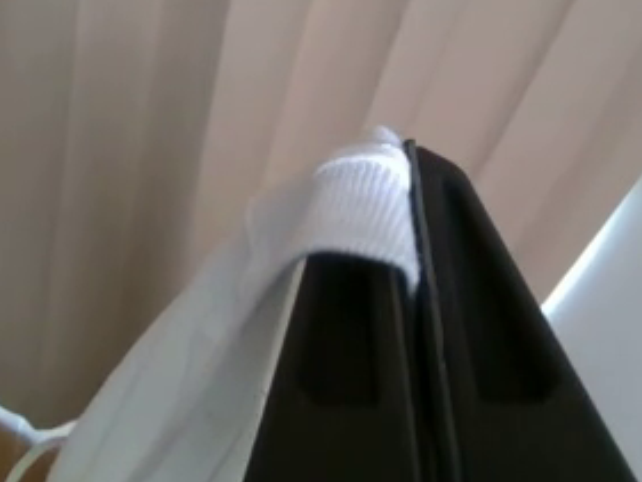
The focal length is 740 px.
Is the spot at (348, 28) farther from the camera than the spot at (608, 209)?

No.

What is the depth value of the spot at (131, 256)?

Approx. 1.090m.

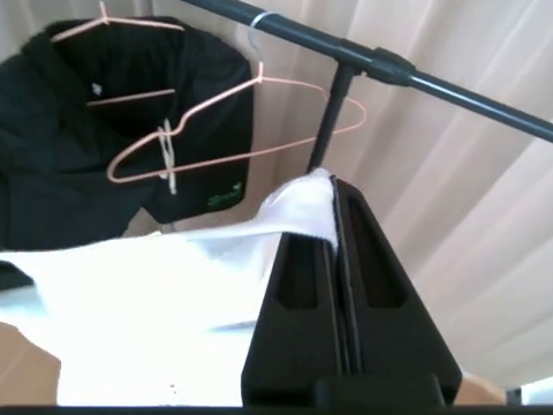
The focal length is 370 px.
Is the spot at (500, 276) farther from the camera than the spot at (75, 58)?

Yes.

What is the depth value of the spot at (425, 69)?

Approx. 0.682m.

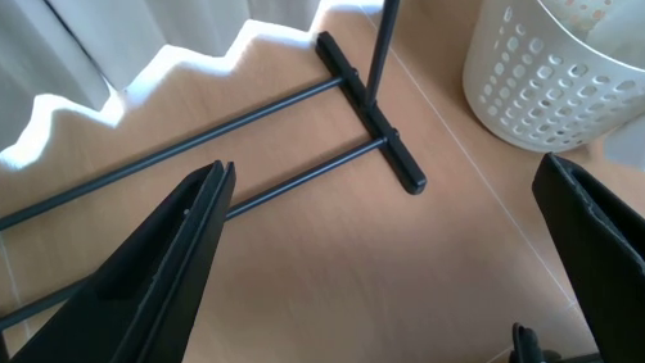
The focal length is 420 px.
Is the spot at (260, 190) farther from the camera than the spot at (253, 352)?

Yes.

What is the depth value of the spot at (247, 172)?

Approx. 0.825m.

